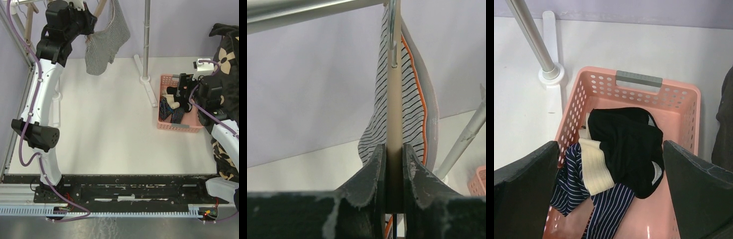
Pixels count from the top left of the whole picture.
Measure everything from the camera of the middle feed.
I need to know which is nearer the camera, the point at (346, 230) or the grey striped underwear @ (413, 102). Of the point at (346, 230) and the grey striped underwear @ (413, 102), the camera is closer to the point at (346, 230).
Is the point at (342, 33) farther from the camera than the point at (323, 173)? (Y/N) N
Who is nearer to the camera, the point at (326, 31) or the point at (279, 115)? Of the two, the point at (326, 31) and the point at (279, 115), the one nearest the camera is the point at (326, 31).
Depth of the point at (362, 29) from the viewer? Relative to the camera, the point at (362, 29) sits at a depth of 39.3 cm.
How far is the point at (272, 71) from where the picture was taken? Measured from the camera, the point at (272, 71) is 41.1 cm away.
how far is it the point at (362, 29) to the grey striped underwear @ (413, 102) As the crow flies, the point at (362, 29) to the grey striped underwear @ (413, 102) is 27.1 cm.
